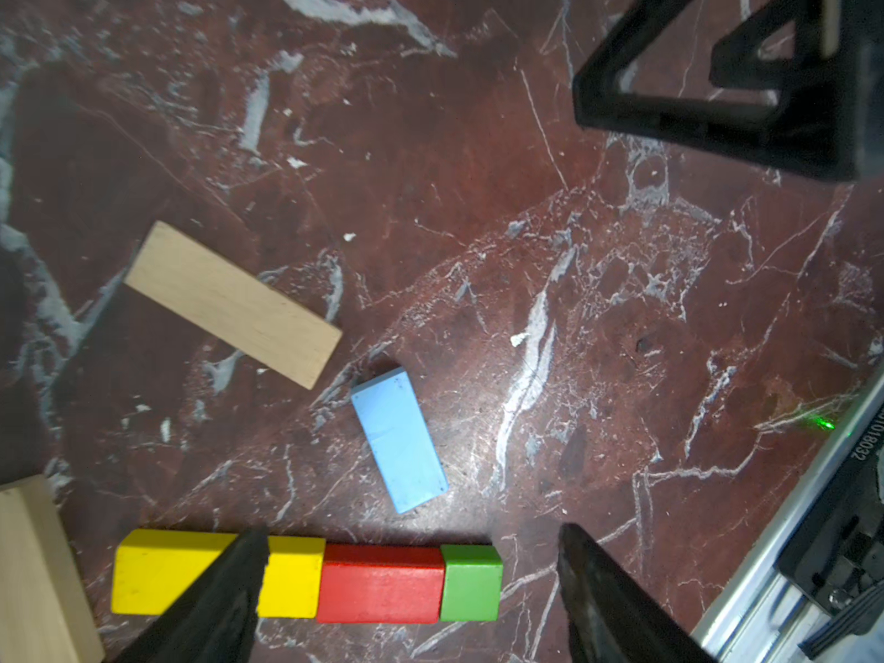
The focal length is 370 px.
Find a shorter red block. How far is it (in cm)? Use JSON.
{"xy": [380, 583], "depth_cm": 18.2}
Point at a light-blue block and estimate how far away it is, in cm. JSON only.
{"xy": [384, 399], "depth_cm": 17.7}
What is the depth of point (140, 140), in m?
0.169
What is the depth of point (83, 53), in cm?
16.3
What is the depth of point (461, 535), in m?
0.203
